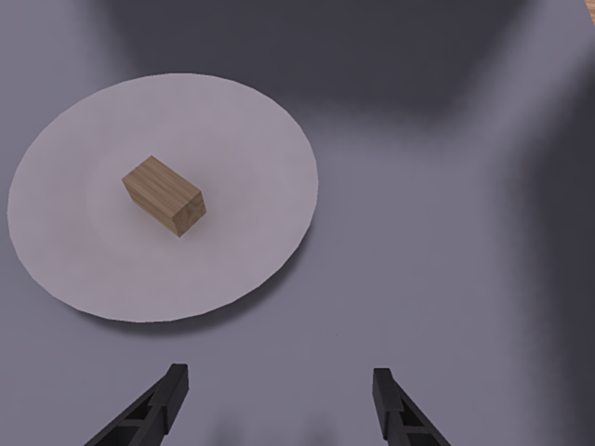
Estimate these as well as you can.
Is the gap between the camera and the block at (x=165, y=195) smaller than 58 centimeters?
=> Yes.
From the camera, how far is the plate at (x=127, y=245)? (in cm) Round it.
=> 32 centimeters.
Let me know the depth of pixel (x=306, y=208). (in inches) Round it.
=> 13 inches.
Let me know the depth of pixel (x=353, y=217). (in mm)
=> 347 millimeters.
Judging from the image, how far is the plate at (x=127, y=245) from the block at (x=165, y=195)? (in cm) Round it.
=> 5 centimeters.
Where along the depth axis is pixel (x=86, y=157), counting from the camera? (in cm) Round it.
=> 35 centimeters.
